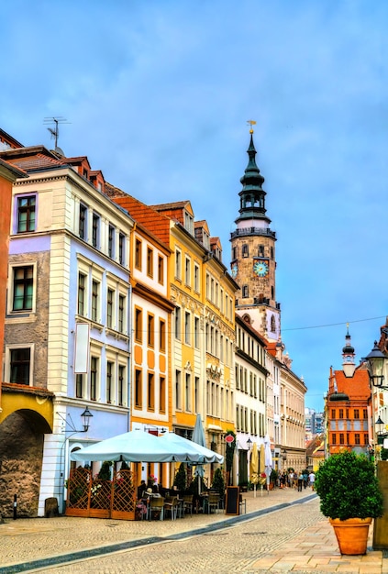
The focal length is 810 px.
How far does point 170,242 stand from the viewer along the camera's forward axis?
4181 cm

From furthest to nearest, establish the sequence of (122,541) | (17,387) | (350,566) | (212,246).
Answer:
(212,246) → (17,387) → (122,541) → (350,566)

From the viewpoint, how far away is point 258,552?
16.2m

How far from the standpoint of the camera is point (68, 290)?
29.1 meters

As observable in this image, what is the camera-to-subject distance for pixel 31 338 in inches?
1134

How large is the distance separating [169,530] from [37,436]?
7.88m

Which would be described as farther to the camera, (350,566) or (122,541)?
(122,541)

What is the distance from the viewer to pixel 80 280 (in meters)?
30.8

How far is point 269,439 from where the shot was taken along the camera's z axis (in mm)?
76125

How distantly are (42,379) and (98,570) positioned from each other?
15572 millimetres

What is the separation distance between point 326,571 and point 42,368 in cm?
1740

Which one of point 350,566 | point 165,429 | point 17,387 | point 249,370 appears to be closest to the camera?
point 350,566

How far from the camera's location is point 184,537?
20.0m

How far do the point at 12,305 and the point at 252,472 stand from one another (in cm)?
3653

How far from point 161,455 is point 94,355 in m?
7.93

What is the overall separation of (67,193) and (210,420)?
23.3 m

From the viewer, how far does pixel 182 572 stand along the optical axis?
1300 centimetres

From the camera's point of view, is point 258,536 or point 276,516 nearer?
point 258,536

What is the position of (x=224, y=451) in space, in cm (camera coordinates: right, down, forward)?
(194, 1056, 5194)

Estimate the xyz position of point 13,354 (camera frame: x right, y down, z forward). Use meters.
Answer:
(-6.47, 2.41, 28.98)

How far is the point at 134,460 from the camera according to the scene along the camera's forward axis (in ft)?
80.1

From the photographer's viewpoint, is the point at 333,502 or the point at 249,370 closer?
the point at 333,502

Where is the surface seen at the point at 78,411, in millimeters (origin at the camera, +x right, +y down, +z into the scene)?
(-4184, 4500, 29328)
